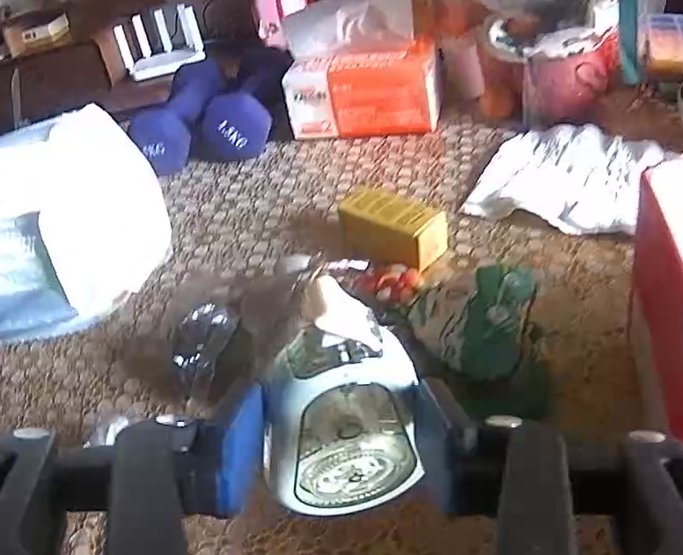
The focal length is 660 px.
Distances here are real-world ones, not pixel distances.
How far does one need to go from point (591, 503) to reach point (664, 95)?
57.0 cm

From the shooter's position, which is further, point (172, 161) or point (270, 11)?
point (270, 11)

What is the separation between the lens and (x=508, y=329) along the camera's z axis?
32.3 centimetres

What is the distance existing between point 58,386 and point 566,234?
0.354 metres

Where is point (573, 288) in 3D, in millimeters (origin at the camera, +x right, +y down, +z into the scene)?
(142, 8, 384)

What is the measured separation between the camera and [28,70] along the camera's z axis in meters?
1.832

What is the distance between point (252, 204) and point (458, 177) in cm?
16.9

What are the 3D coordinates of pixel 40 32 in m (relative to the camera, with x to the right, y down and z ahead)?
(-0.956, -0.762, 1.812)

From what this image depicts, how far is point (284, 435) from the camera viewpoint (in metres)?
0.133

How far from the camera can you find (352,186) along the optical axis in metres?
0.526

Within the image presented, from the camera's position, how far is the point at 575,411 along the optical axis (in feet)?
1.027

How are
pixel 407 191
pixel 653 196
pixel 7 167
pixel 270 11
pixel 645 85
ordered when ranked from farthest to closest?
pixel 270 11
pixel 645 85
pixel 407 191
pixel 653 196
pixel 7 167

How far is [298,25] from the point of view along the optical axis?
577 millimetres

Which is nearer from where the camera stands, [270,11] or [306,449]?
[306,449]

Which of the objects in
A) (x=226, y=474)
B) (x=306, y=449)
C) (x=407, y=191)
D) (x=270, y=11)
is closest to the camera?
(x=226, y=474)

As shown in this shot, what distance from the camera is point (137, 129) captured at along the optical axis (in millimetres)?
579

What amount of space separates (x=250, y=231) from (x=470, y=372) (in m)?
0.242

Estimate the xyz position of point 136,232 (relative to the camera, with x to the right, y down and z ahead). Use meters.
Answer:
(-0.067, -0.014, 0.206)

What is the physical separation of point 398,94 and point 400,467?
18.16 inches

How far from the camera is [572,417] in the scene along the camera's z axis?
0.311 metres

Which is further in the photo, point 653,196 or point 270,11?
point 270,11

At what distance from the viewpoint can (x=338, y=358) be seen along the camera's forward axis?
5.41 inches

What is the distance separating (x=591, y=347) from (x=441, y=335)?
8.8cm
